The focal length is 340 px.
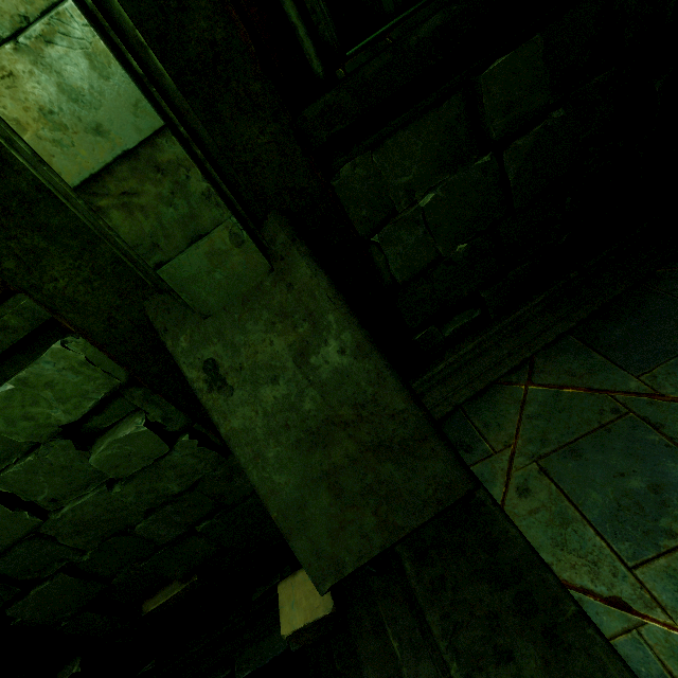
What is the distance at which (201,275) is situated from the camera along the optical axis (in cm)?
171

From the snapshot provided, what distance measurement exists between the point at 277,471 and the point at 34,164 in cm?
175

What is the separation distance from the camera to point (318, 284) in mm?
1782

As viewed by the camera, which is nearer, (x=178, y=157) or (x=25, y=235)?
(x=178, y=157)

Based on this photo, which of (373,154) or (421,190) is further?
(421,190)

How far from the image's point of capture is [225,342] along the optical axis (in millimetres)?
1797

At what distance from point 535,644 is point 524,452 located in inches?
38.5

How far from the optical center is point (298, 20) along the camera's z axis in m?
1.76

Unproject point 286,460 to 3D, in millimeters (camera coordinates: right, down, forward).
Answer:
(-265, 614, 1715)

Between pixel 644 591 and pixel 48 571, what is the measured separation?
3900mm

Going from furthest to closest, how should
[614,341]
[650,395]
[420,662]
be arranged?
1. [614,341]
2. [650,395]
3. [420,662]

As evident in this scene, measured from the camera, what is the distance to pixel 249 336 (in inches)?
70.4

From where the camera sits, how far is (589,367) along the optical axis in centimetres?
240

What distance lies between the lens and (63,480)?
2307mm

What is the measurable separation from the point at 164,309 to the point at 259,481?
1.04m

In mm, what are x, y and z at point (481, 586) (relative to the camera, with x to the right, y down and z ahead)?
(778, 1351, 1852)

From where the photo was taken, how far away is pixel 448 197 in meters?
2.22

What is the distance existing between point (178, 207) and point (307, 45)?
1.17 m

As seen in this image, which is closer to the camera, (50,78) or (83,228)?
(50,78)

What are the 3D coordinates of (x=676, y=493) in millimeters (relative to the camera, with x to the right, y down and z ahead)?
(1729, 790, 1737)

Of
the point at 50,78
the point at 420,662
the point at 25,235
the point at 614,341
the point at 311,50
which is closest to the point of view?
the point at 50,78

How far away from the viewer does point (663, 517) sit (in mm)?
1699

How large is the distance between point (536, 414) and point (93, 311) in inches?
111
